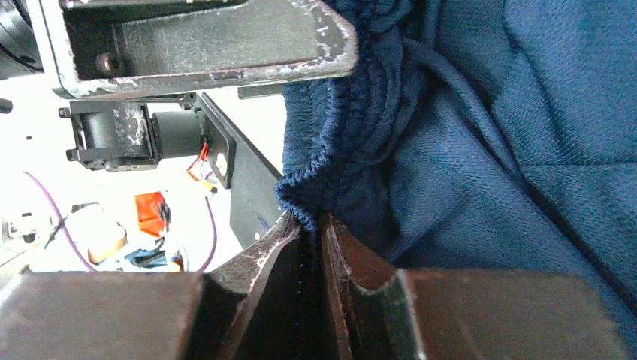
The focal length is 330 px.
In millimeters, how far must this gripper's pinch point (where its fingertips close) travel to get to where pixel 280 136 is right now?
147

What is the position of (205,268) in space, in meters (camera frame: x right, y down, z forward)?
(-0.206, 0.169, 0.603)

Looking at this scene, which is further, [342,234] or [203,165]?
[203,165]

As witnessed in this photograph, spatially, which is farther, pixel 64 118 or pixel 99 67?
pixel 64 118

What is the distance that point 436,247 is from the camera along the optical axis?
0.461ft

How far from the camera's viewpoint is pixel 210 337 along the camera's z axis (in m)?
0.040

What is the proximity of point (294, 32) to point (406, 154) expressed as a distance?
0.240 feet

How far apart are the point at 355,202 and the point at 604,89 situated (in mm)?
92

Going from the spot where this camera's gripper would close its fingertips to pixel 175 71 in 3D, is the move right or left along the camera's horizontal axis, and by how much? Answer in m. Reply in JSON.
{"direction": "left", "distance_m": 0.043}

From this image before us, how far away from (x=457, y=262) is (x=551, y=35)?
0.087 metres

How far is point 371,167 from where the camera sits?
0.149m

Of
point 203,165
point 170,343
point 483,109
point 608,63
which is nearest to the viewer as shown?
point 170,343

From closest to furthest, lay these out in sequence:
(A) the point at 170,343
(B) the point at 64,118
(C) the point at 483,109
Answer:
(A) the point at 170,343 → (C) the point at 483,109 → (B) the point at 64,118

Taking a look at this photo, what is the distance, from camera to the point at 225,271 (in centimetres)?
7.6

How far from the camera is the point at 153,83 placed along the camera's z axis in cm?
10.0

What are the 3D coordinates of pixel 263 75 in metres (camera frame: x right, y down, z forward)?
(-0.016, -0.032, 0.101)

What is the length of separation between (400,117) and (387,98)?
10 mm

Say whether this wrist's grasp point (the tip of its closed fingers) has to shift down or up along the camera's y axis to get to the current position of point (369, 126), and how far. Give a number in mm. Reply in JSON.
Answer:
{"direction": "up", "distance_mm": 40}

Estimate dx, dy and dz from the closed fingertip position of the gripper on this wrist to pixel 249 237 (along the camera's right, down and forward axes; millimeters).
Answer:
(-74, 50, 223)

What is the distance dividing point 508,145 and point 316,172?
72 mm

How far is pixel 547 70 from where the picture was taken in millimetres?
100

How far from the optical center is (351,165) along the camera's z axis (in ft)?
0.469

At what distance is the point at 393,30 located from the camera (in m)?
0.132

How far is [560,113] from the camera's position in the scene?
0.100 meters

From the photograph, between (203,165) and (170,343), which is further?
(203,165)

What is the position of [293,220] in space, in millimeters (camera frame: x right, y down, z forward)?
(-9, 16, 127)

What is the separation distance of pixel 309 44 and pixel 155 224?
3.169 feet
